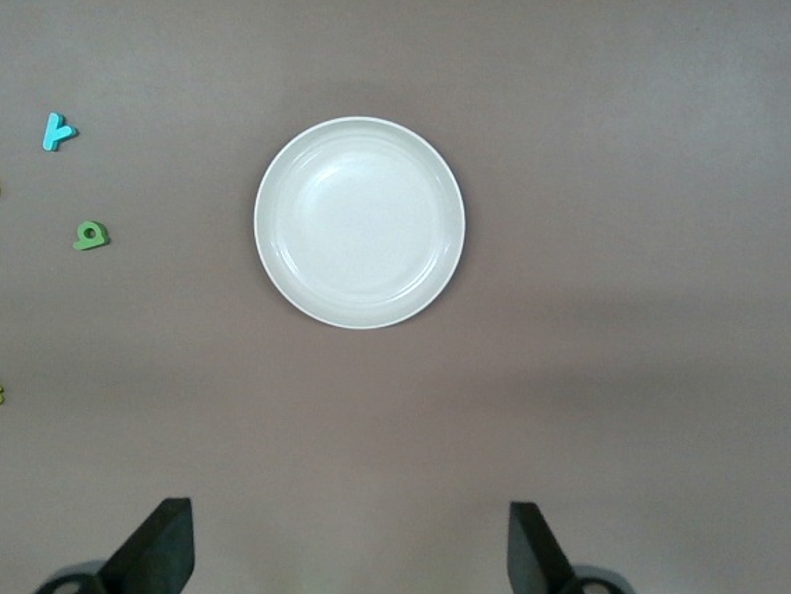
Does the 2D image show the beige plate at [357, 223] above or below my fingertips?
above
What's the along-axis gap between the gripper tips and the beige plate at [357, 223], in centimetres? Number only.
37.7
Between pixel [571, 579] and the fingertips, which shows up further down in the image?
pixel [571, 579]
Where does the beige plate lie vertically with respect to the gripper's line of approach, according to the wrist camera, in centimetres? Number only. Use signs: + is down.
-10.9
